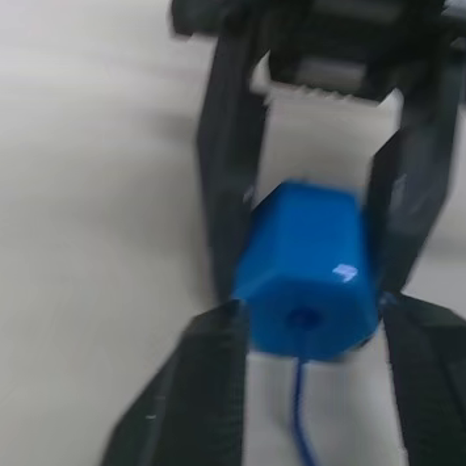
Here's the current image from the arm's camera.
Measure longest side of the blue block.

I'd say 4.2 cm.

How wide does the hand have to open to take the blue block?

2.8 cm

Looking at this photo, what's the depth of the blue block?

Somewhere near 10.5 cm.

